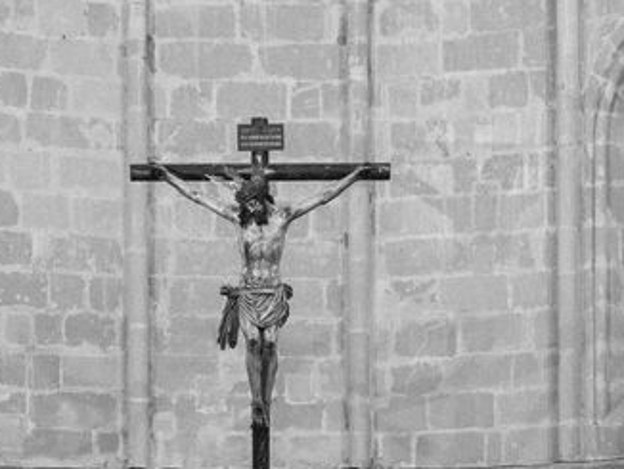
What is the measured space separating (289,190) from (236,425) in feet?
7.03

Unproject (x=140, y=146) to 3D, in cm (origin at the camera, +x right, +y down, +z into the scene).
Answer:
(-151, -78, 3321)

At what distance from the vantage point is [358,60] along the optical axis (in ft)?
110

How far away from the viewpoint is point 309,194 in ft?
110

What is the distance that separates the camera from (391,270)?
33.4 metres

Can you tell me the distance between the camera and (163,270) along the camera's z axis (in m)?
33.3

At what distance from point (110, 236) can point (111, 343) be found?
952 mm

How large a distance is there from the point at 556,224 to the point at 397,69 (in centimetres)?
207

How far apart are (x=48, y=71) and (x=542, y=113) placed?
14.4 ft

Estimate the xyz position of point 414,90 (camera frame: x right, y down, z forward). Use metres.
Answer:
(0.91, -1.28, 33.47)

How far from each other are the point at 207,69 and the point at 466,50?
7.57ft

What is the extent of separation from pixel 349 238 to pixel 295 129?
1.08 m

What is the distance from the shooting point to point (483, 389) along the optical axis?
3301cm

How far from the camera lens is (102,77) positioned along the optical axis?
3340 centimetres

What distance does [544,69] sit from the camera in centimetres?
3320

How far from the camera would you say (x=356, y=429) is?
108 feet

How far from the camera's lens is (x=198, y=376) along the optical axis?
109ft

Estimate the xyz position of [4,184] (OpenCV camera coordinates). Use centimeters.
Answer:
(-269, -44, 3294)
